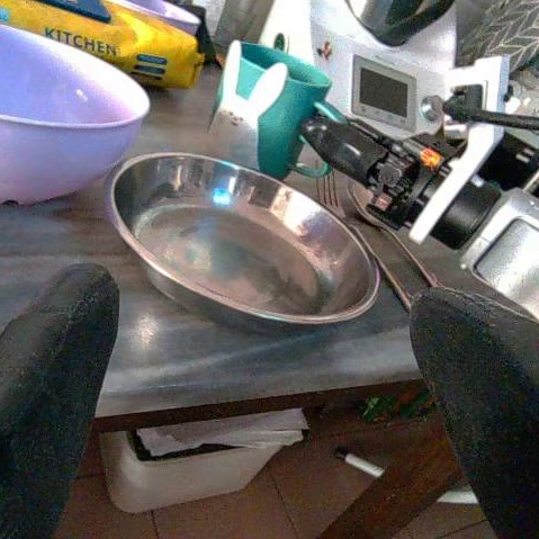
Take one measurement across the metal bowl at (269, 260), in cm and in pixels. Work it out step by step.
Real size ≈ 14.5 cm
Endpoints: (105, 190), (371, 304)
Size in the image = √((371 − 105)² + (304 − 190)²) = 289 px
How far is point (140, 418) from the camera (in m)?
0.20
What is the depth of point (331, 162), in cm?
31.0
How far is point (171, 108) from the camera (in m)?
0.46
